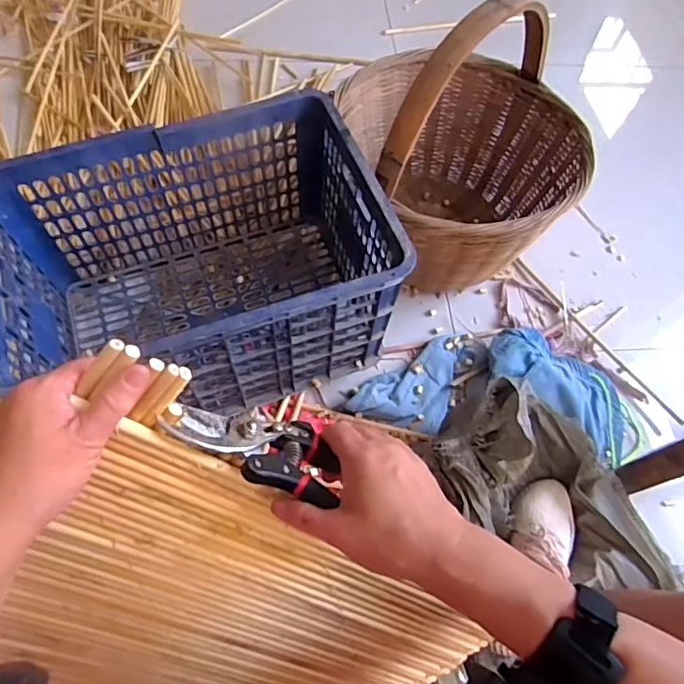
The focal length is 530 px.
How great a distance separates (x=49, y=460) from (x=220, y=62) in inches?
46.73

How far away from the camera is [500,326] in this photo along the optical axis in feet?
3.227

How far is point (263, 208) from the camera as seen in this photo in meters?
0.934

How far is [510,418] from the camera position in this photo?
29.00 inches

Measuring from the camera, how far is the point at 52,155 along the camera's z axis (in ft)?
2.264

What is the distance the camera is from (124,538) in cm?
39.4

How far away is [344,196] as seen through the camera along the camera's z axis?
0.786 m

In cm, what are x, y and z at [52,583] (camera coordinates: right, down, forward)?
(-22.5, 18.7, 41.1)

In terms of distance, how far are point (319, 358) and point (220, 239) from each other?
325mm

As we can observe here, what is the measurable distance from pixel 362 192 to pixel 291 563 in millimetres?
482

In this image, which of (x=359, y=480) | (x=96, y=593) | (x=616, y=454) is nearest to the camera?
(x=359, y=480)

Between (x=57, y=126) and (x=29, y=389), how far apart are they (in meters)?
1.017

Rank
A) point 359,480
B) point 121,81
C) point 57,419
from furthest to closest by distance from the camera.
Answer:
1. point 121,81
2. point 359,480
3. point 57,419

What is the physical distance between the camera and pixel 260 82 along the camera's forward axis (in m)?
1.221

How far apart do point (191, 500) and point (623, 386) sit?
0.825 metres

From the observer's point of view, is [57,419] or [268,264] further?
[268,264]

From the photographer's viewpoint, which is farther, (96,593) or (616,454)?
(616,454)

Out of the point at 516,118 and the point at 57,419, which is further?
the point at 516,118

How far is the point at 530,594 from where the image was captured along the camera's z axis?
1.006ft

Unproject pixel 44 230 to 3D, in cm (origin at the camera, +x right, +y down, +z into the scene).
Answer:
(-44.6, -16.7, 77.8)

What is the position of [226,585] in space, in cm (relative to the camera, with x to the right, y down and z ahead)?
(-9.4, 19.7, 43.4)

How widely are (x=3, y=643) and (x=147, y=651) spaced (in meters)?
0.117

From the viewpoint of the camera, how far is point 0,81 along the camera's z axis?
1.135 meters
